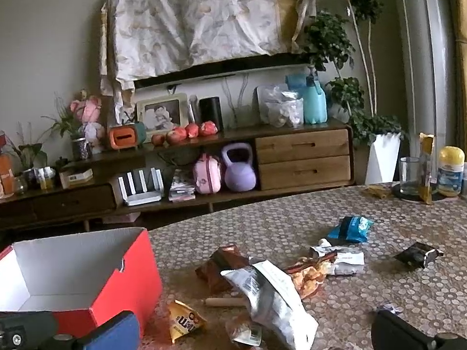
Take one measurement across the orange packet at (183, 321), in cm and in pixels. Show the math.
Actual size: about 4.7 cm
Edge pixels: (174, 301), (190, 334)
Size in pixels = sqrt((190 - 174)^2 + (334 - 301)^2) = 37 px
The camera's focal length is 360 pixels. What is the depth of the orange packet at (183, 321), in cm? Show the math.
Depth = focal length * actual size / size in pixels = 360 * 4.7 / 37 = 45.7 cm
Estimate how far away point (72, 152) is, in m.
2.158
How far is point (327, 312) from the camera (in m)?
0.461
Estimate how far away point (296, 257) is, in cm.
60.9
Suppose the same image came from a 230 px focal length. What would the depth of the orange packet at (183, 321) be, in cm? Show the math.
Depth = focal length * actual size / size in pixels = 230 * 4.7 / 37 = 29.2 cm
